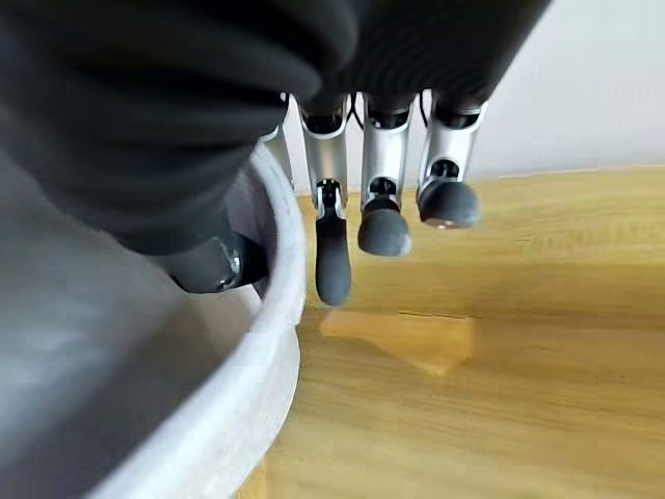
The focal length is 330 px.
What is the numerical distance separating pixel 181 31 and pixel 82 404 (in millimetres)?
95

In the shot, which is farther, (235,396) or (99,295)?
(99,295)

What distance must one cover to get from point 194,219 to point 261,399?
0.155 ft

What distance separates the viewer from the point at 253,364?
70 millimetres

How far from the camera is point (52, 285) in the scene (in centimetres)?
12.4

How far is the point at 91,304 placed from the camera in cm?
11.0

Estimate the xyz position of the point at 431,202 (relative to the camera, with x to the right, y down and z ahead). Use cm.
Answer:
(3.3, -1.8, 9.3)

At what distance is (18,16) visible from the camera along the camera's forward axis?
0.030 m

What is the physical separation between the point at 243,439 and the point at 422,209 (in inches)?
3.03

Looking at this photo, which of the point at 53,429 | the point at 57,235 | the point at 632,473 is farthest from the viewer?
the point at 57,235

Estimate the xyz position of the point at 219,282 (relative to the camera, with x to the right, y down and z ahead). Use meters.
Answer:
(-0.024, 0.004, 0.079)

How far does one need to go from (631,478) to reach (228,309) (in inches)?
5.77

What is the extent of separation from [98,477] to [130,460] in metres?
0.063

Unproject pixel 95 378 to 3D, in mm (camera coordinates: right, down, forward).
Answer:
(-63, 32, 92)

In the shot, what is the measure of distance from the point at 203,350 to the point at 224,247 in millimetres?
51

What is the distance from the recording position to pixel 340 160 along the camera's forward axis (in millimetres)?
109

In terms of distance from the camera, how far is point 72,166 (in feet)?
0.148

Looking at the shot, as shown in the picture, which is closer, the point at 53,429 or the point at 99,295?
the point at 53,429

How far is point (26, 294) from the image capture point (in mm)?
125

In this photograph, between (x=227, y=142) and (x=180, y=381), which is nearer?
(x=227, y=142)

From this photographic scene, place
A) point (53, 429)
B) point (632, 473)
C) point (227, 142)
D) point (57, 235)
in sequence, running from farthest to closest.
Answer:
point (57, 235) > point (632, 473) > point (53, 429) > point (227, 142)

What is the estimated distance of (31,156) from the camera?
0.046 m

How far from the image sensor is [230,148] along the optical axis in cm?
5.3
